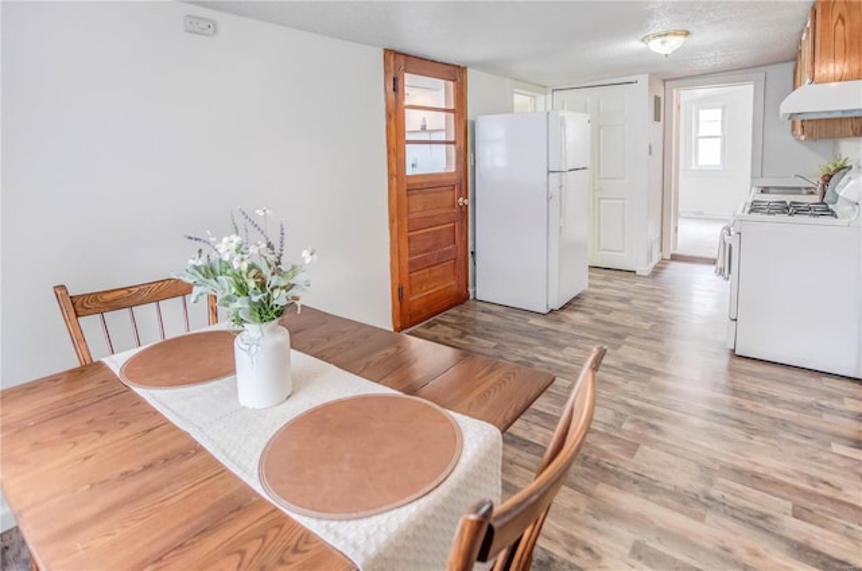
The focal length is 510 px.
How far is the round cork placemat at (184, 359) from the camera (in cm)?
152.1
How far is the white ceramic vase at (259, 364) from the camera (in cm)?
123.9
